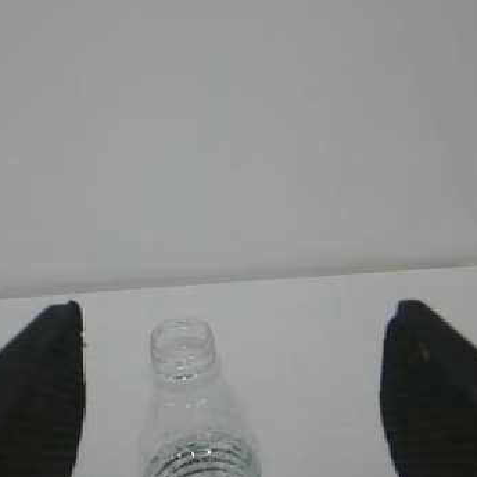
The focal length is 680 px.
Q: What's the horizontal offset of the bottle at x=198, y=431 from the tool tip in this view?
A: To line the gripper up with the bottle at x=198, y=431, it needs to move 0.01 m to the left.
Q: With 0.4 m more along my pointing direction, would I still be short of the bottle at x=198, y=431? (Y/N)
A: N
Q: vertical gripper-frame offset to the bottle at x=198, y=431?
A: The gripper's vertical error to the bottle at x=198, y=431, expressed in its own frame, is 0.17 m down.
